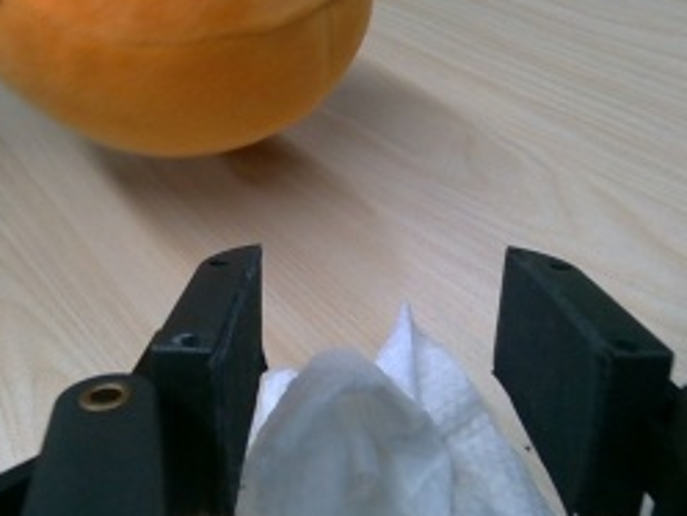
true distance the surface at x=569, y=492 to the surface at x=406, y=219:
14.9 cm
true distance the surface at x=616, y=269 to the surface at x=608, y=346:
13.5 cm
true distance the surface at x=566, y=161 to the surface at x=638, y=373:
17.6 cm
